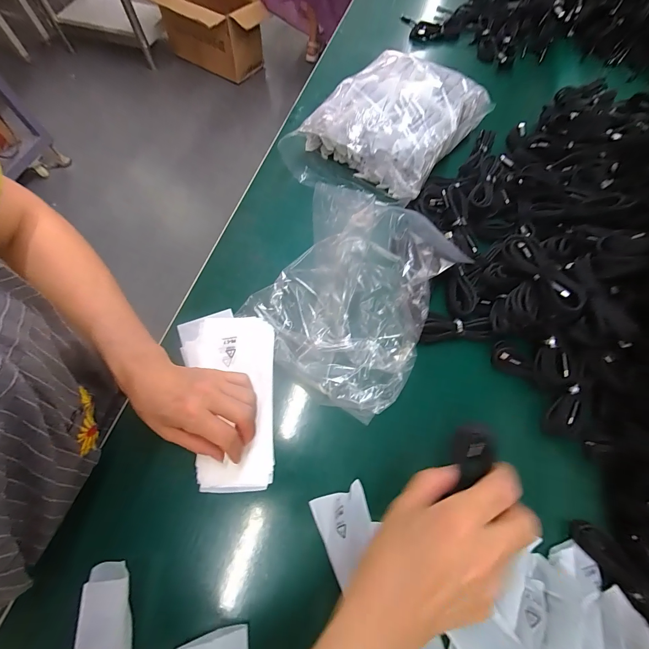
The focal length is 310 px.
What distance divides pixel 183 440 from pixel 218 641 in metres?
0.171

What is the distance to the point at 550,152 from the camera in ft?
1.542

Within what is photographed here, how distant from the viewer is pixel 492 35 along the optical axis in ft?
1.936

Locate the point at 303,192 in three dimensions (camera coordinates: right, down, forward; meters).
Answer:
(-0.032, -0.201, 0.469)

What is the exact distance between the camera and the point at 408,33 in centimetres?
64.1

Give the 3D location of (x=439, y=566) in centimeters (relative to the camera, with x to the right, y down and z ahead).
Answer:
(7.0, 14.8, 18.9)

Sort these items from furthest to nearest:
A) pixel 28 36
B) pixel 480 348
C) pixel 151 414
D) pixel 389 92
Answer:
pixel 28 36
pixel 389 92
pixel 480 348
pixel 151 414

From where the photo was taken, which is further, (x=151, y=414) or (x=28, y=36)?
(x=28, y=36)

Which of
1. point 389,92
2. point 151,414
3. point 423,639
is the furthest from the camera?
point 389,92

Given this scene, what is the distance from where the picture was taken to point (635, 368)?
299 millimetres

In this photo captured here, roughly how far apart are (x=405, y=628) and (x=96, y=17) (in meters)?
2.046

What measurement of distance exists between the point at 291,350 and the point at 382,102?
0.386 metres

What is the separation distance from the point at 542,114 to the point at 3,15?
195.8 centimetres

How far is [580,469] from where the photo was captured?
32.6 cm

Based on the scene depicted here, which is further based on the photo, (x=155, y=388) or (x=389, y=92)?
(x=389, y=92)

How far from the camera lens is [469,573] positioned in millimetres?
185

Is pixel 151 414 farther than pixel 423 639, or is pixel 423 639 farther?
pixel 151 414

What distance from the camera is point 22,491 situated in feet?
0.726

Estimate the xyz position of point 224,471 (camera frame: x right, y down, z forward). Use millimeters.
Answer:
(-105, 154, 324)

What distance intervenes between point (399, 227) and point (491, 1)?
706mm

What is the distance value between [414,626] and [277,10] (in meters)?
2.055

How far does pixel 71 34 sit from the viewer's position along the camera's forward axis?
132.9cm

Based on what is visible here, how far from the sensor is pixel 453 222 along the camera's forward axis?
413mm
